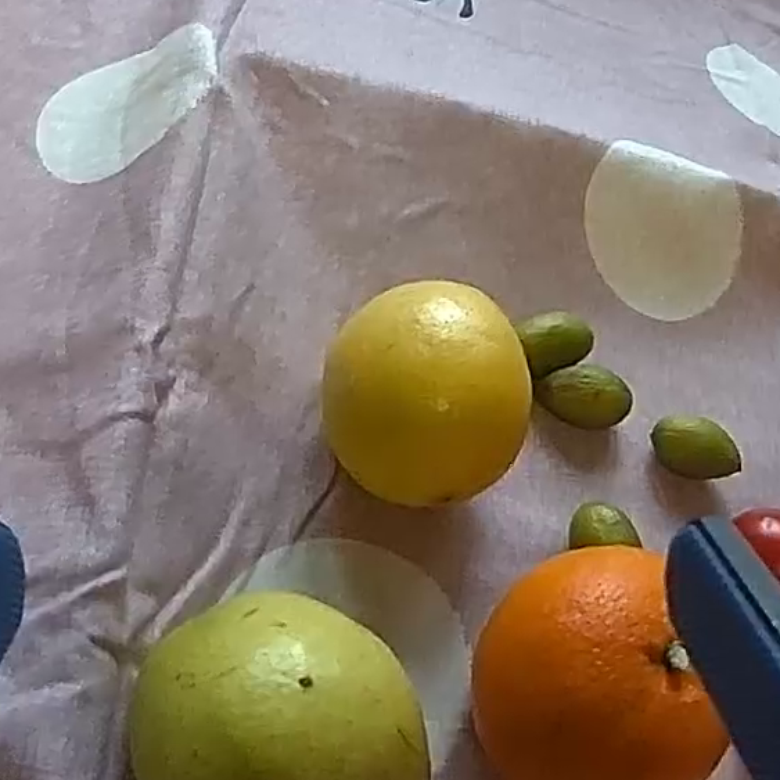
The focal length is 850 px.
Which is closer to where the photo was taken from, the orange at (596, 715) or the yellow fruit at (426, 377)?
orange
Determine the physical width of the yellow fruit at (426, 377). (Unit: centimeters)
4.9
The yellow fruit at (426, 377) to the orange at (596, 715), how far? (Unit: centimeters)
8.2
